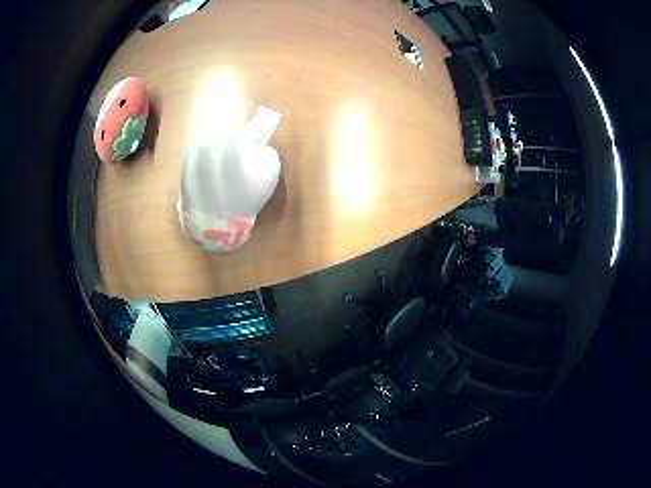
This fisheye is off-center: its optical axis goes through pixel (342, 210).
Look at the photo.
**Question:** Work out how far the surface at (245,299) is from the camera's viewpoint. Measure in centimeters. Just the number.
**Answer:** 24.1

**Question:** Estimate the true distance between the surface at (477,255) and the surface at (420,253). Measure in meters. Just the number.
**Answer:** 0.779

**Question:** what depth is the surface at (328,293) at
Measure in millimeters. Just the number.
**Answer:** 1210

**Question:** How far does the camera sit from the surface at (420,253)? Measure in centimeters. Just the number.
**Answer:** 194.4

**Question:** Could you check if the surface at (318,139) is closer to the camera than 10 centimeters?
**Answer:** No.

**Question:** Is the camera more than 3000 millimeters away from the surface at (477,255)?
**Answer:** No.

